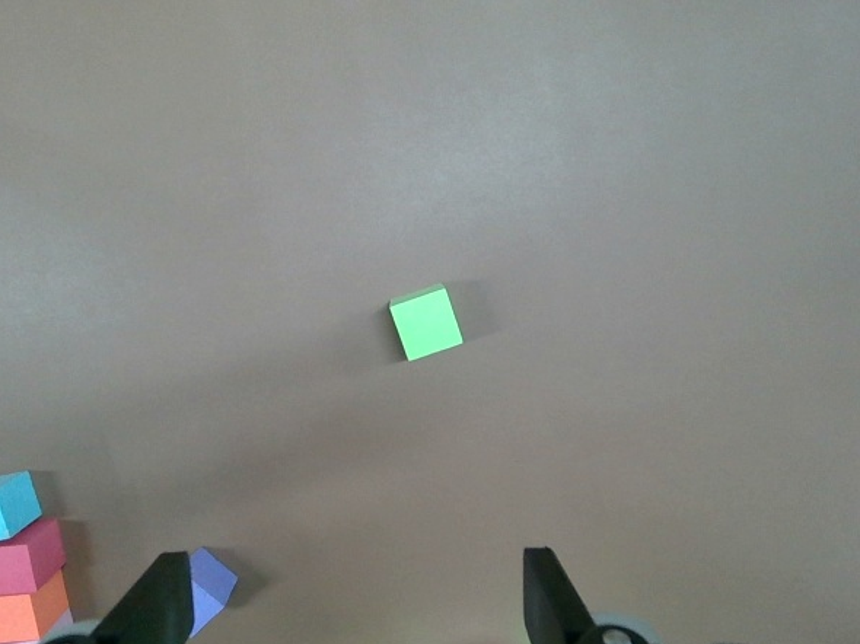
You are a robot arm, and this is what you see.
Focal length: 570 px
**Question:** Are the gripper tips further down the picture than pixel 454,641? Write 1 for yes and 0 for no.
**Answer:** 0

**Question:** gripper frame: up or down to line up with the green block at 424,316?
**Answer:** up

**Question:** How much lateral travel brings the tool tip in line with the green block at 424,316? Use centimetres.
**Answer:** 4.3 right

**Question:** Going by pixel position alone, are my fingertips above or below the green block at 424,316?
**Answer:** below

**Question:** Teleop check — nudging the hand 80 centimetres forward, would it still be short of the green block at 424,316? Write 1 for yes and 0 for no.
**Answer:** 0

